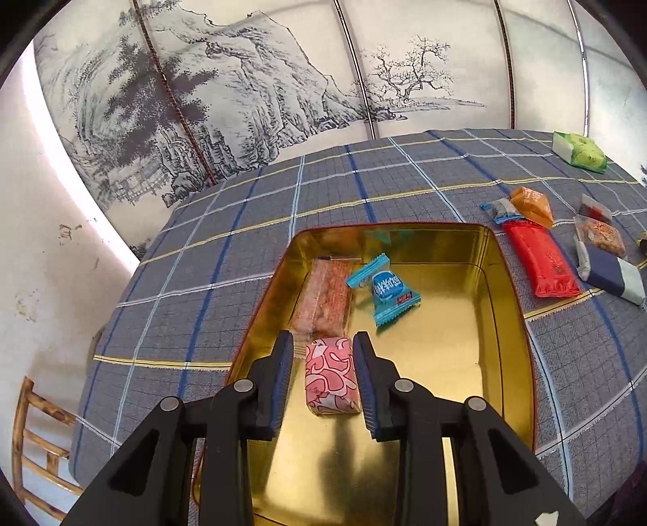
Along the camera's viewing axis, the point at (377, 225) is 205 millimetres out.
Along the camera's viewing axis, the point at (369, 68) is 487 millimetres out.
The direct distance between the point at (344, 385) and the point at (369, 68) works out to 719 millimetres.
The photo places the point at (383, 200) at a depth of 321 millimetres.
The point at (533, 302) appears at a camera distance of 161 millimetres.
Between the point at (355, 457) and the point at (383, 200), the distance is 297 millimetres.
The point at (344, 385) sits 143 millimetres from the camera.
